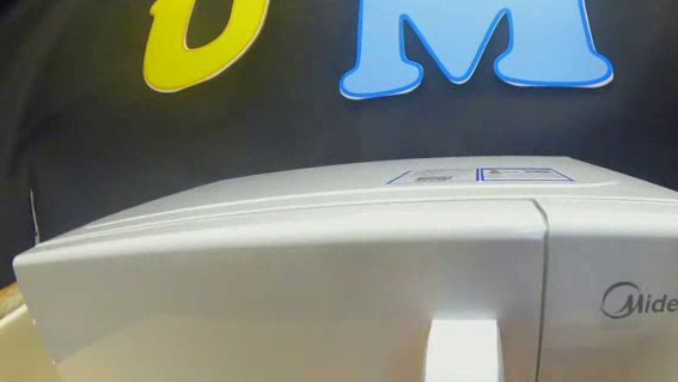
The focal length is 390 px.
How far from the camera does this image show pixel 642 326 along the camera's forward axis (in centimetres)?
8.3

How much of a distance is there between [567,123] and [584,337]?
16.24 inches

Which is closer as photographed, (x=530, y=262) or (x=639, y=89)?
(x=530, y=262)

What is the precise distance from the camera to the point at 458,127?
18.74 inches

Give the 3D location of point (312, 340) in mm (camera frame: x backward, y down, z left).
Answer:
(-119, 54, 11)

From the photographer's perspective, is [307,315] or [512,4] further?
[512,4]

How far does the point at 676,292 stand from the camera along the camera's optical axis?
7.8 cm

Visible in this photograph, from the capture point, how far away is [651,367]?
0.267 ft

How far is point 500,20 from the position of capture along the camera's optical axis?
1.437ft

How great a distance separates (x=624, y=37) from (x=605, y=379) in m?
0.49

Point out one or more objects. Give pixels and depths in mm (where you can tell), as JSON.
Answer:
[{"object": "white microwave", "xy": [649, 258], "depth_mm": 81}, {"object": "cream toaster", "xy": [8, 367]}]

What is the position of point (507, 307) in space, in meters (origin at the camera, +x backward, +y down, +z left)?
(-0.097, 0.037, -0.047)

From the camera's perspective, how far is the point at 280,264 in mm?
120

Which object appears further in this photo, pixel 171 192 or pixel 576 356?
pixel 171 192

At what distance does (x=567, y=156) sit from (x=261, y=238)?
1.394 ft

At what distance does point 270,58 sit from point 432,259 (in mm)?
543

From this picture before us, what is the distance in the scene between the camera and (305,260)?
0.12m

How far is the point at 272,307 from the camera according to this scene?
12.3 centimetres
